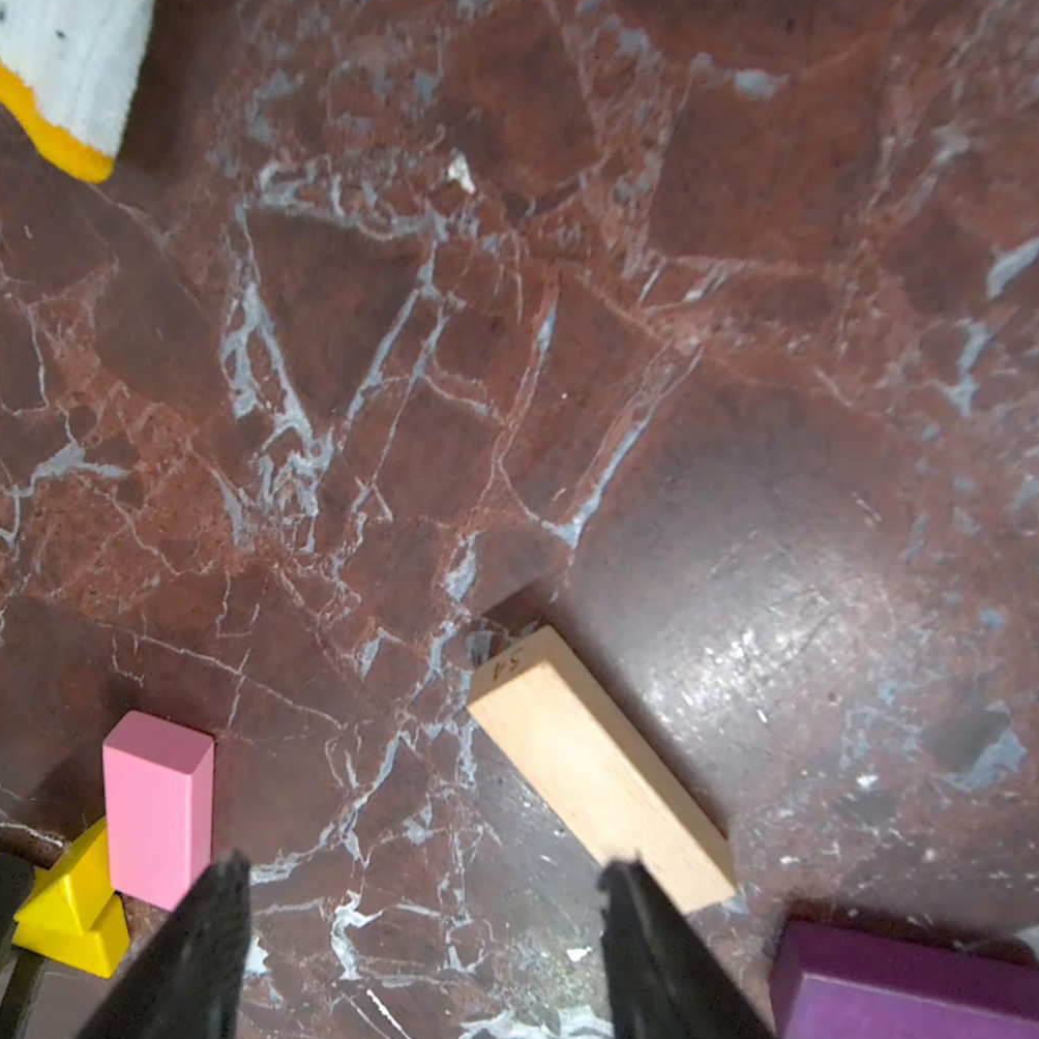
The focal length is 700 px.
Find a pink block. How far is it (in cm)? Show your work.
Pixel: (155, 755)
Edge pixels: (106, 809), (211, 812)
Span in pixels = √((211 - 106)² + (812 - 809)²) = 105 px
True span ≈ 3.3 cm
Distance = focal length × true span / span in pixels = 700 × 3.3 / 105 = 22.0 cm
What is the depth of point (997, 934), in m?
0.173
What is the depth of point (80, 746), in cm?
23.1
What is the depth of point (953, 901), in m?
0.172
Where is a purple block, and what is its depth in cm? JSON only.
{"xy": [970, 1022], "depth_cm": 16.7}
